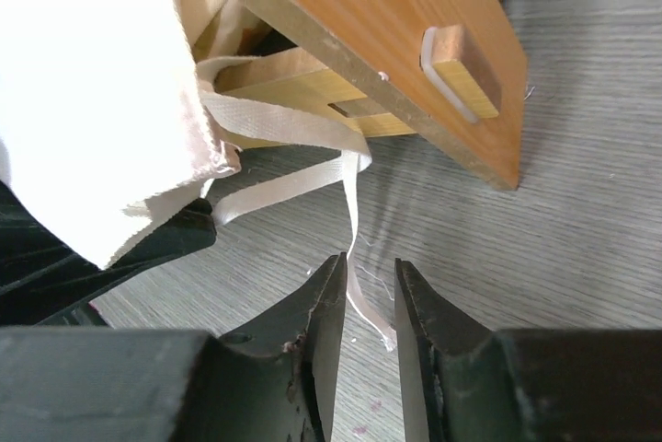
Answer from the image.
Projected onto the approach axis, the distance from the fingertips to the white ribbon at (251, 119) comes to 5 mm.
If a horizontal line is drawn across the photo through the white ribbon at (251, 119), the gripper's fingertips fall below it.
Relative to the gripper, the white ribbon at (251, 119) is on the left.
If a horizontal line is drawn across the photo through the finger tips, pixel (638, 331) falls below it.
